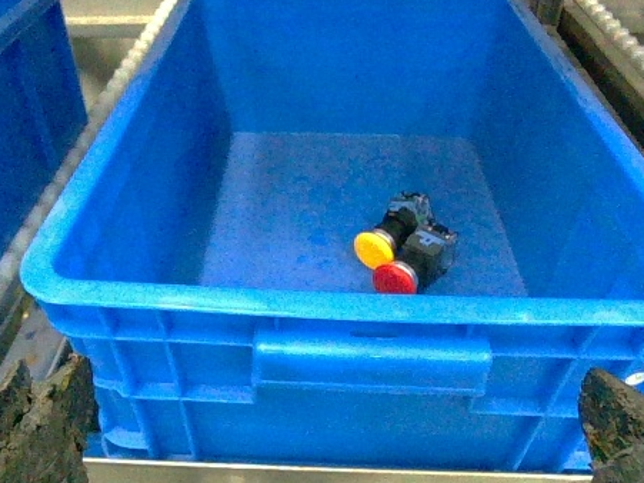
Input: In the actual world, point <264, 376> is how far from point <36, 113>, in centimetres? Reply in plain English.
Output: The real-world distance between point <264, 376> and point <36, 113> is approximately 45.0 centimetres.
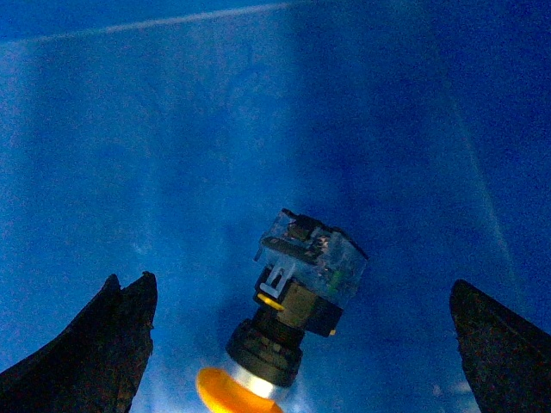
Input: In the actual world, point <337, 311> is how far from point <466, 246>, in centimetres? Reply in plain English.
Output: The real-world distance between point <337, 311> and point <466, 246> is approximately 8.2 centimetres.
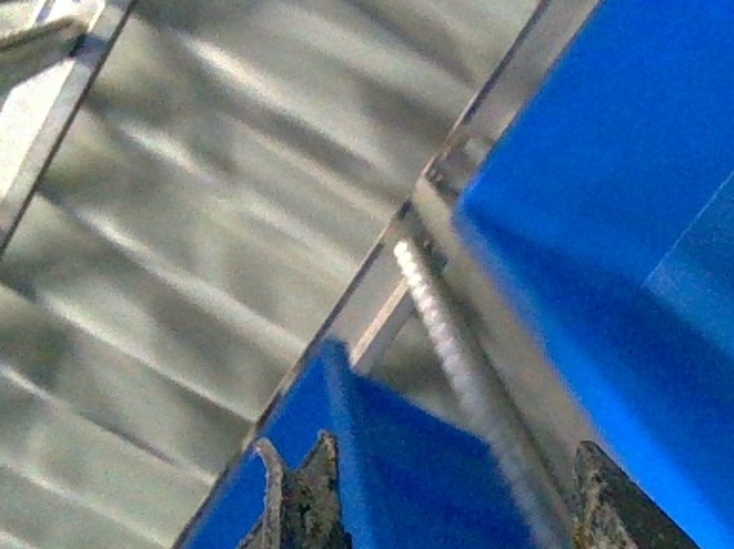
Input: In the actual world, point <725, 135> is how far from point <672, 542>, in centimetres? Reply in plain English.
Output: The real-world distance between point <725, 135> and point <672, 542> is approximately 50.0 centimetres.
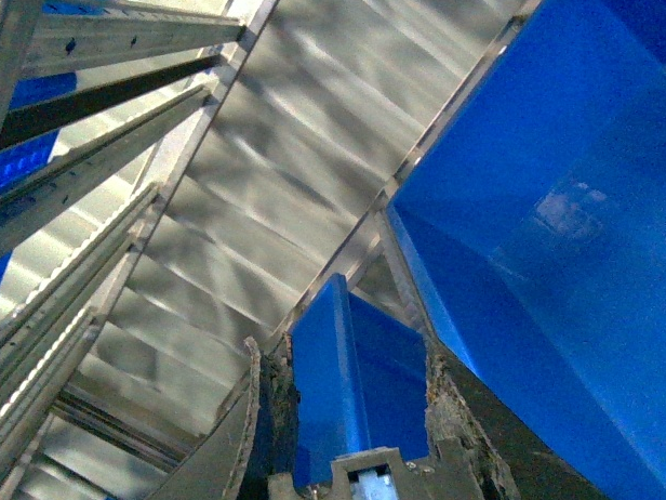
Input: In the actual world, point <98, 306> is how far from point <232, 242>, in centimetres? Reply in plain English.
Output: The real-world distance between point <98, 306> and point <232, 242> is approximately 35.5 centimetres.
